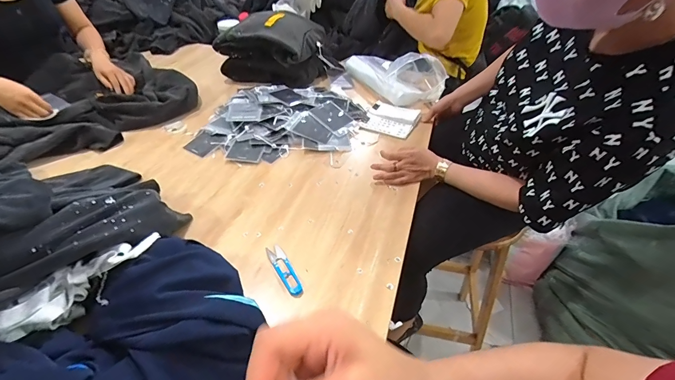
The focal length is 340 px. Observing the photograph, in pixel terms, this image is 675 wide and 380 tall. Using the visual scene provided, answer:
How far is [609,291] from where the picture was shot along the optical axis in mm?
1142

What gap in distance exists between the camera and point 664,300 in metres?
1.002

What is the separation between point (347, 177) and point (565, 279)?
41.40 inches

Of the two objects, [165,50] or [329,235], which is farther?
[165,50]

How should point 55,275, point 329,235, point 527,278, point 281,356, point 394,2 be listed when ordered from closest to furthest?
1. point 281,356
2. point 55,275
3. point 329,235
4. point 394,2
5. point 527,278

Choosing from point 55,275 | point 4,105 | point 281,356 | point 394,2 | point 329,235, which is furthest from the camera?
point 394,2

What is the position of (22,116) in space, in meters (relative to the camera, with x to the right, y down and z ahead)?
(-0.798, -0.186, 0.849)

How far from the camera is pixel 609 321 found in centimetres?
115.1

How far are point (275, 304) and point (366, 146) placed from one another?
47.6 centimetres

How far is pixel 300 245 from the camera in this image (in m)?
0.645

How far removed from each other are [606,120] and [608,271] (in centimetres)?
96.1

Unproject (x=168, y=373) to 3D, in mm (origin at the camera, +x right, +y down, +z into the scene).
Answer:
(-205, 223, 406)

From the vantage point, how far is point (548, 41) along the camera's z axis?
22.35 inches

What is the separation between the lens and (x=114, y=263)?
50.0 cm

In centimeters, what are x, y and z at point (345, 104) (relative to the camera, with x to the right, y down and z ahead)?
(2.5, -26.0, 101.6)

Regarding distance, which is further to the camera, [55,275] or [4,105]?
[4,105]

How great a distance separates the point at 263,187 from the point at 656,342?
1.282 m

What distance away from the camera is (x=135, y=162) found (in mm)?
832

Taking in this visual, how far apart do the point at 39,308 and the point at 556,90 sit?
809mm

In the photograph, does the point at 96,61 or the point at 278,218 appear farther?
the point at 96,61

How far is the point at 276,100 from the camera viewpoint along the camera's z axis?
95.3cm

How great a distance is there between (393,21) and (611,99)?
0.964m

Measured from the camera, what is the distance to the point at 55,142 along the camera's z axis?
2.657ft
